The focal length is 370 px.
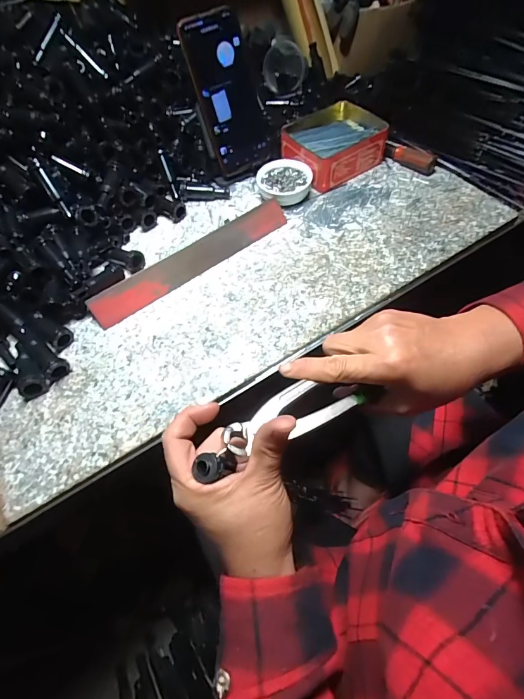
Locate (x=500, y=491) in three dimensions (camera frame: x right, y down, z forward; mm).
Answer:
(152, 91, 234)

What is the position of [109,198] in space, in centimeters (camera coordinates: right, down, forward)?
(-18.6, -18.5, 44.9)

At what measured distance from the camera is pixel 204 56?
0.44 meters

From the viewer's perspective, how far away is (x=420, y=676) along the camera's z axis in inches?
6.31

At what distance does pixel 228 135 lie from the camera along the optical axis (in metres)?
0.49

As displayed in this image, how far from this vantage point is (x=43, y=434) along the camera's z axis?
0.34 metres

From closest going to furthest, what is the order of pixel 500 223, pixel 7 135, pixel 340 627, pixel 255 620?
pixel 255 620 < pixel 340 627 < pixel 7 135 < pixel 500 223

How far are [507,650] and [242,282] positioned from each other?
364 millimetres

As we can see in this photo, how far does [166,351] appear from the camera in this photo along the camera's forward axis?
0.39 m

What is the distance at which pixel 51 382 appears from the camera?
0.37 metres

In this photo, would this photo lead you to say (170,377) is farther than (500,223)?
No

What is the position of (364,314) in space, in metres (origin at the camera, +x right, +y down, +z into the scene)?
(0.111, -0.037, 0.397)

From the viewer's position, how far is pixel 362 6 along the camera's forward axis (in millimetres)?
609

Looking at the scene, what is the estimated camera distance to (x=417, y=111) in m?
0.55

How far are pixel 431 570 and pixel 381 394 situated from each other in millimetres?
115

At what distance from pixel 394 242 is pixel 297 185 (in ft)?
0.50

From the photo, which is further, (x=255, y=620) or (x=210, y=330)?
(x=210, y=330)

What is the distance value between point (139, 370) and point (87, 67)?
38.9cm

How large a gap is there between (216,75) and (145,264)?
0.825 feet

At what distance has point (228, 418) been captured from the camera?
1.155ft

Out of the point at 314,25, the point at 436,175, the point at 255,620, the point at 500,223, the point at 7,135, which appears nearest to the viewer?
the point at 255,620

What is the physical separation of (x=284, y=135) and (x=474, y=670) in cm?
56.9

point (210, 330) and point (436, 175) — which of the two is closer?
point (210, 330)
